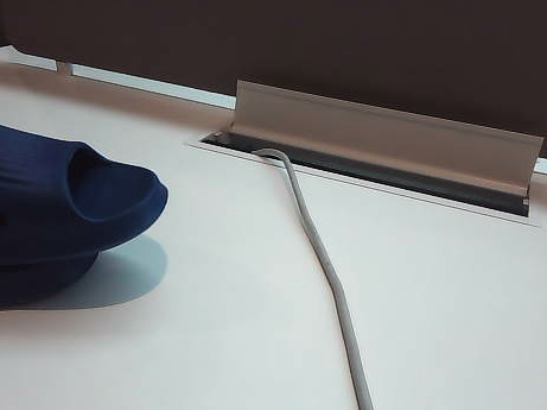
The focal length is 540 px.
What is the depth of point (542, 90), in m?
0.589
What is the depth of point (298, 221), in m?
0.490
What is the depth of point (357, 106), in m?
0.642
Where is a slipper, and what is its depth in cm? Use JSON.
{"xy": [16, 201], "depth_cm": 31.0}
